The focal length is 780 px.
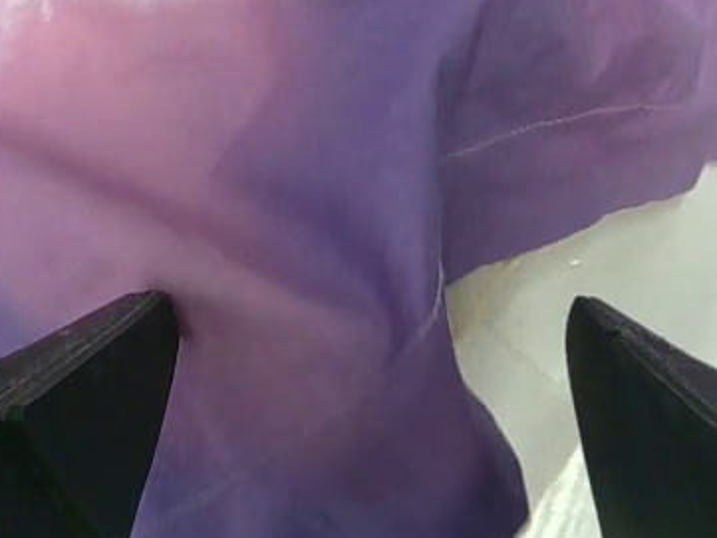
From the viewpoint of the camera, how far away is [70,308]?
6.31 inches

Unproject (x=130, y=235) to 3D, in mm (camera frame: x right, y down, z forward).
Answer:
(-46, -7, 158)

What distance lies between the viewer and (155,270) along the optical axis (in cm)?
15.7

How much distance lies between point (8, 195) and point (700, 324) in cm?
23.8

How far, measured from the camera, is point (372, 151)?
151 millimetres

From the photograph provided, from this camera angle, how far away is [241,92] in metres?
0.16

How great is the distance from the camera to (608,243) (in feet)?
0.96

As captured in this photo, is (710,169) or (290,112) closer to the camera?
(290,112)

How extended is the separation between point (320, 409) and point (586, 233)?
174 mm

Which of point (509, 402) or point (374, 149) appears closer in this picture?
point (374, 149)

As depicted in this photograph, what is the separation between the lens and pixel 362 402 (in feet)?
0.49

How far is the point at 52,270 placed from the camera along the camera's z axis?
162 millimetres

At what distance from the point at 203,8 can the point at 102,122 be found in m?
0.03

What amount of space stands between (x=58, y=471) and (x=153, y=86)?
86 millimetres

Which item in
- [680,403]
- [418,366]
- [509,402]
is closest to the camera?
[680,403]

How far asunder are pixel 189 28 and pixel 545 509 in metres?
0.21

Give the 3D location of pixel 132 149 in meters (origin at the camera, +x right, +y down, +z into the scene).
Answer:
(-0.046, -0.024, 0.160)

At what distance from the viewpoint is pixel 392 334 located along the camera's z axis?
145mm

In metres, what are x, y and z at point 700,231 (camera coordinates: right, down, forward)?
(0.129, -0.014, 0.293)

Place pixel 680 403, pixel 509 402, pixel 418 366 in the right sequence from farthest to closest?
1. pixel 509 402
2. pixel 418 366
3. pixel 680 403

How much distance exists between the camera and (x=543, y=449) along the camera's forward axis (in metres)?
0.28
